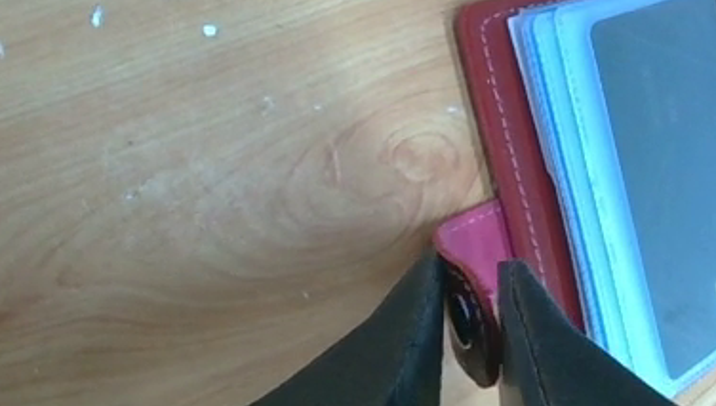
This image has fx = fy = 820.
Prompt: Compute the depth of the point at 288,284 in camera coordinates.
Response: 15.4 cm, roughly.

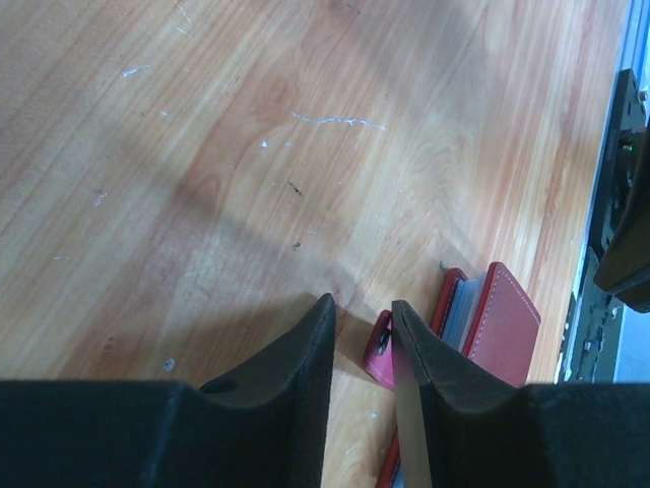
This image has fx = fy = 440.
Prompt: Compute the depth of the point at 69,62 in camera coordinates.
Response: 10.5 cm, roughly.

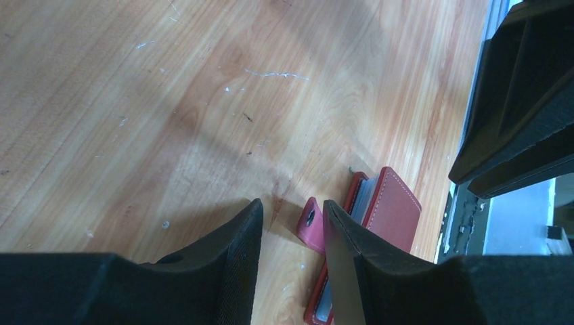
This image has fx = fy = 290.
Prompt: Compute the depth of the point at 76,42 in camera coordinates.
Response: 10.4 cm, roughly.

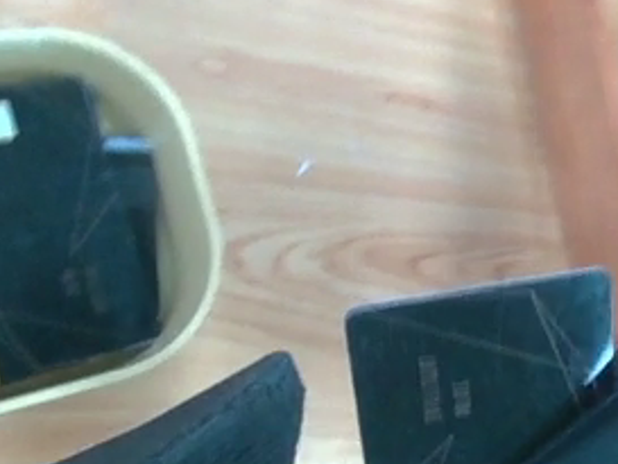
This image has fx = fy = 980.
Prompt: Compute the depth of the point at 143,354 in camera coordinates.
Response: 31.4 cm, roughly.

